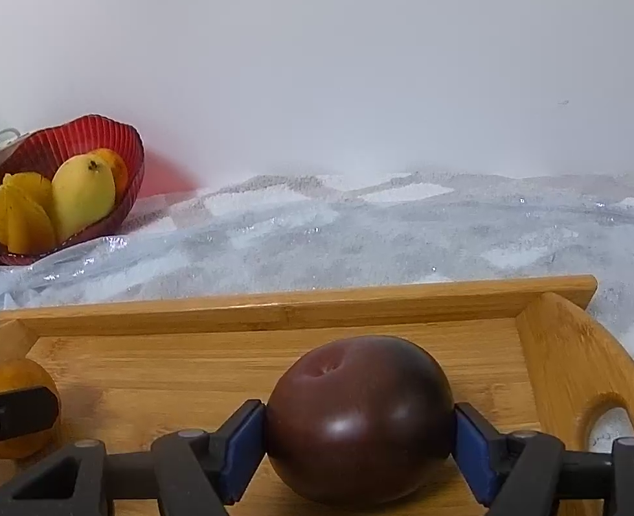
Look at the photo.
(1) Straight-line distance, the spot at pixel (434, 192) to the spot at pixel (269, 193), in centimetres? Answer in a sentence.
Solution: The direct distance between the spot at pixel (434, 192) and the spot at pixel (269, 193) works out to 17.3 centimetres.
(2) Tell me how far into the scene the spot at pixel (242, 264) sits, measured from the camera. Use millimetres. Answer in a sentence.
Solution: The spot at pixel (242, 264) is at a depth of 355 millimetres.
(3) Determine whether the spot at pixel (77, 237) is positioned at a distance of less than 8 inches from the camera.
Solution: Nope.
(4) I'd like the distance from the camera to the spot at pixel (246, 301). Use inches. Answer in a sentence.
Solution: The spot at pixel (246, 301) sits 9.9 inches from the camera.
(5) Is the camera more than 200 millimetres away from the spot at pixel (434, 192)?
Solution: Yep.
